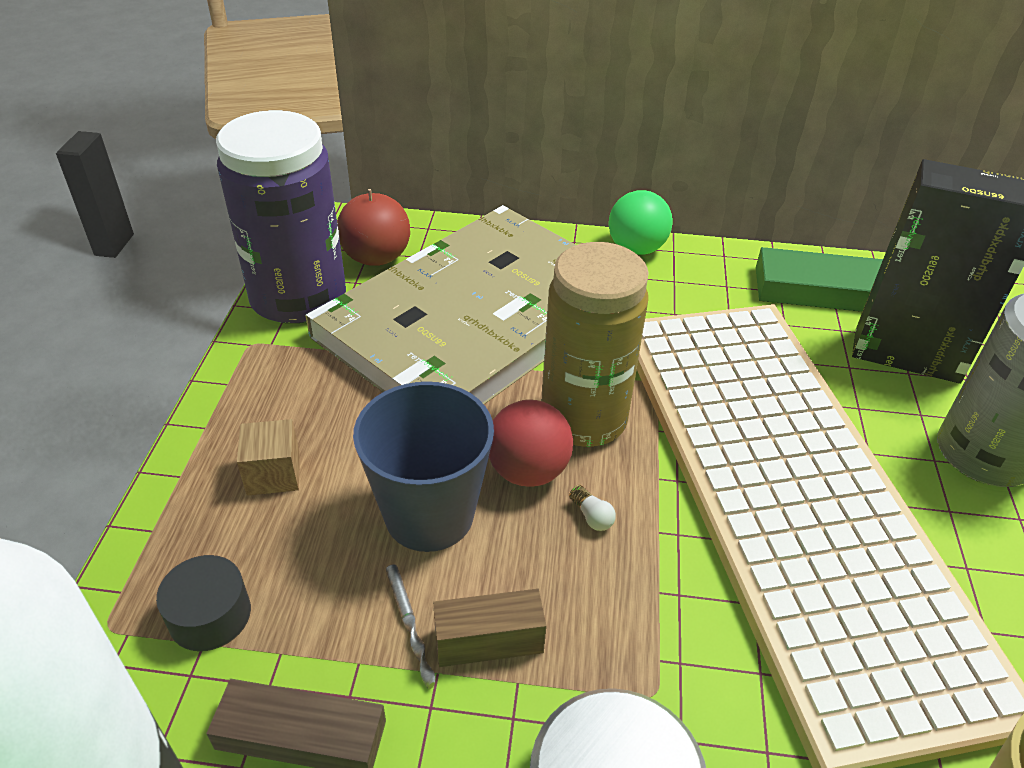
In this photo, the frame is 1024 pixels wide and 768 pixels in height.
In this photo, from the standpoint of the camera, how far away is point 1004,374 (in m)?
0.536

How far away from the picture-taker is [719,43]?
2.875 feet

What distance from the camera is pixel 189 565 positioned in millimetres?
495

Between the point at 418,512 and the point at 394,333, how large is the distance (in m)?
0.191

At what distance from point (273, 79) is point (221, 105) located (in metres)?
0.115

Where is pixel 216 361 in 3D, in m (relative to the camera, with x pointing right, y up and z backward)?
(-0.224, 0.017, -0.658)

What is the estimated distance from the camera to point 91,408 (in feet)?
4.986

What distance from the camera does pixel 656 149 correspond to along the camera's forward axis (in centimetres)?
96.5

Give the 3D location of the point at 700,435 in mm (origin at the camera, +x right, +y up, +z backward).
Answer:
(129, -35, -592)

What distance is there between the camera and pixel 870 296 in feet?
2.191

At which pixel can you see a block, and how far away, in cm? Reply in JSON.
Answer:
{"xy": [297, 726], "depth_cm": 43.8}

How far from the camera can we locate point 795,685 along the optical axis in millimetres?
466

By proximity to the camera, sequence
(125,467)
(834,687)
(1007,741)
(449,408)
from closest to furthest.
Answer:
1. (1007,741)
2. (834,687)
3. (449,408)
4. (125,467)

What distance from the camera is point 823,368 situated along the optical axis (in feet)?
2.196

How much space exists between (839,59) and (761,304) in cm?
32.3

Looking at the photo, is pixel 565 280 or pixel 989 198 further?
pixel 989 198

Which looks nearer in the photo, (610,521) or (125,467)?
(610,521)

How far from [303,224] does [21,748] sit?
464mm
